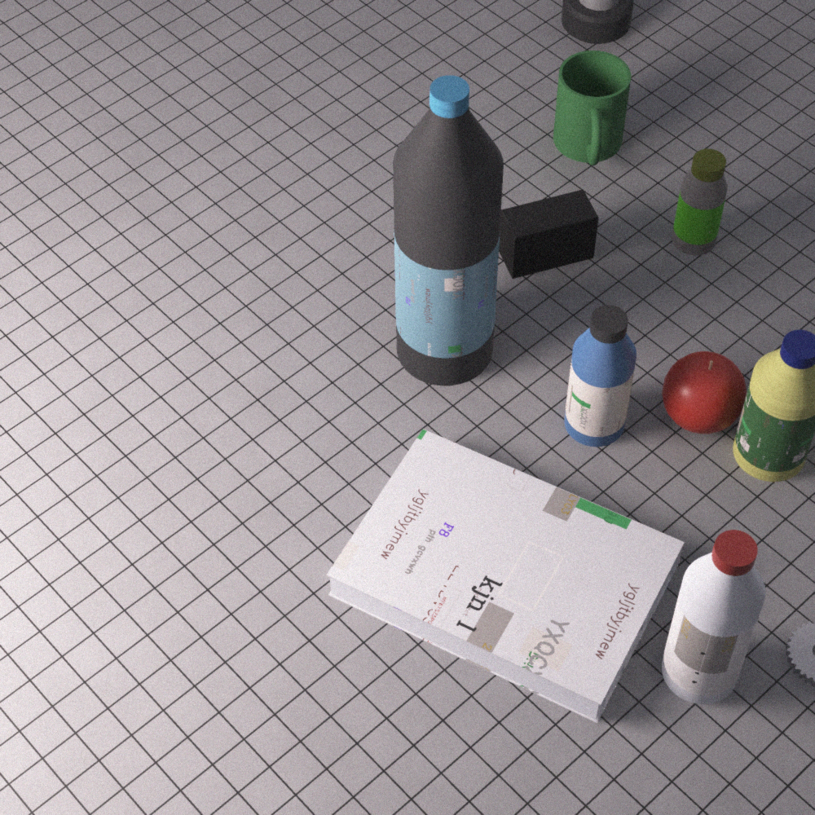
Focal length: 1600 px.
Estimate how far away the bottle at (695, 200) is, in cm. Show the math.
Physical size ≈ 4.1 cm
Opposite edges: (679, 197), (723, 206)
Apparent size = √((723 - 679)² + (206 - 197)²) = 45 px
Depth = focal length × physical size / apparent size = 1600 × 4.1 / 45 = 145.8 cm
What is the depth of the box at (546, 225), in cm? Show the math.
Physical size ≈ 6.7 cm
Opposite edges: (540, 200), (557, 267)
Apparent size = √((557 - 540)² + (267 - 200)²) = 69 px
Depth = focal length × physical size / apparent size = 1600 × 6.7 / 69 = 155.4 cm
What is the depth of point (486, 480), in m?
1.328
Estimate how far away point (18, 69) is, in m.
1.684
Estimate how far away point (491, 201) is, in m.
1.263
